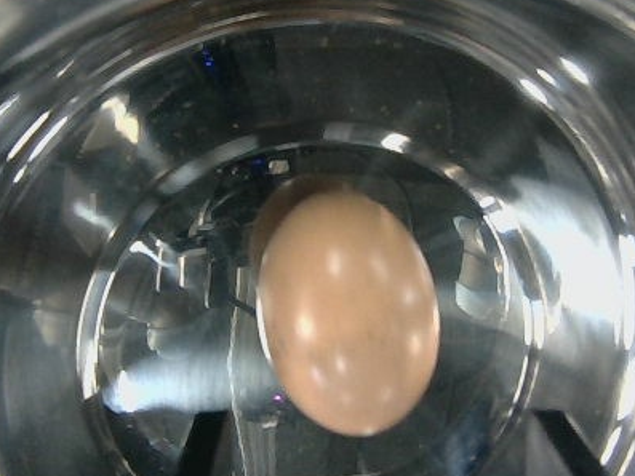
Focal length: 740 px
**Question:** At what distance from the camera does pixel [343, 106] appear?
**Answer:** about 194 mm

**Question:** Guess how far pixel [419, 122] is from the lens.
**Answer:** about 199 mm

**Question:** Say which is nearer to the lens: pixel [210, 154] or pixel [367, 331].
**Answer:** pixel [367, 331]

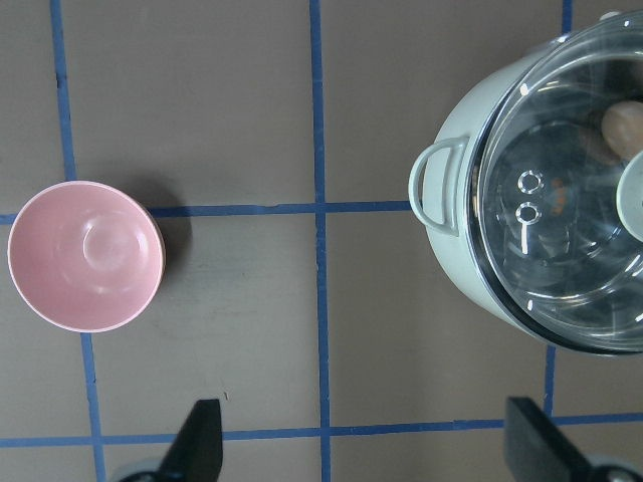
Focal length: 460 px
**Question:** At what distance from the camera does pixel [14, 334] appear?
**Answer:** about 471 mm

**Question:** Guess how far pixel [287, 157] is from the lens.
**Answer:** about 453 mm

